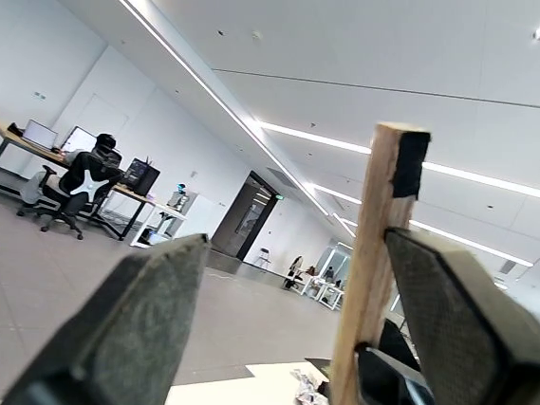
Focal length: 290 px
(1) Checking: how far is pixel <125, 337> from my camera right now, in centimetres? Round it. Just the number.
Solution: 6
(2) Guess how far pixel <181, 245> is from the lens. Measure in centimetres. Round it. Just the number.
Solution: 8
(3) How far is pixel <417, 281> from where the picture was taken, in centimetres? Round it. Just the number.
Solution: 7
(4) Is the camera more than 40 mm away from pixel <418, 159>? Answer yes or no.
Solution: yes
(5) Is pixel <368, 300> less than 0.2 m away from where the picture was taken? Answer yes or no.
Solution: yes
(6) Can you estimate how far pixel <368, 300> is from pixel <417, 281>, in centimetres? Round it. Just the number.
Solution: 5
